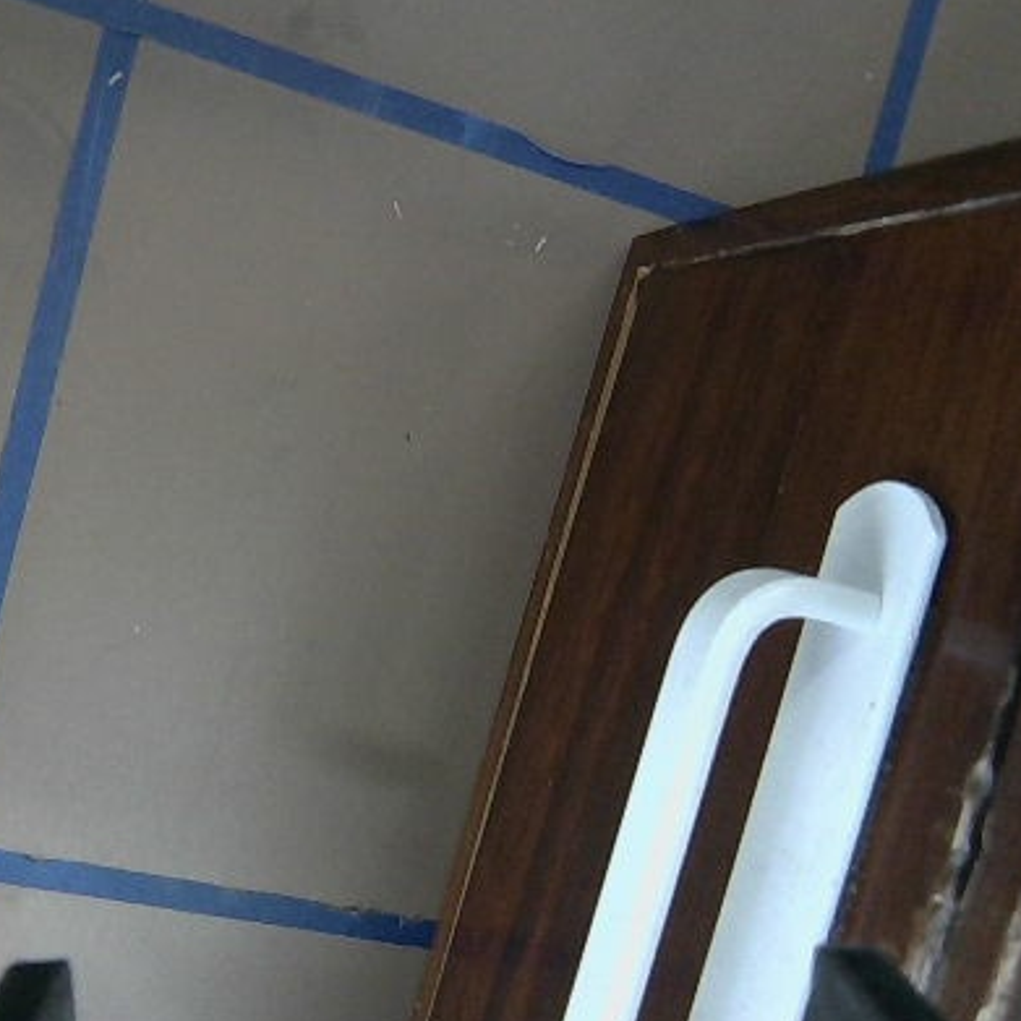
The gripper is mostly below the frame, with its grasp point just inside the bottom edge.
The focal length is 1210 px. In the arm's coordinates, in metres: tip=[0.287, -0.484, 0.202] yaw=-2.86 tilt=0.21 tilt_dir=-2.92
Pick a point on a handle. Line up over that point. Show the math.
Handle: pixel (865, 601)
Spot straight below the gripper: (242, 661)
Error right in the image ~ 0.093 m
Error up in the image ~ 0.040 m
Image right, in the arm's axes = (cos(yaw), sin(yaw)) = (cos(-2.86), sin(-2.86)) = (-0.961, -0.278)
Image up, in the arm's axes = (-sin(yaw), cos(yaw)) = (0.278, -0.961)
Move = error right * image right + error up * image up = 0.093 * (-0.961, -0.278) + 0.040 * (0.278, -0.961) = (-0.078, -0.064) m
Target = tip + move = (0.287, -0.484) + (-0.078, -0.064) = (0.209, -0.548) m
Length of the move = sqrt((-0.078)**2 + (-0.064)**2) = 0.101 m
Lined up already (within 0.02 m)? 0.101 >= 0.02, so no
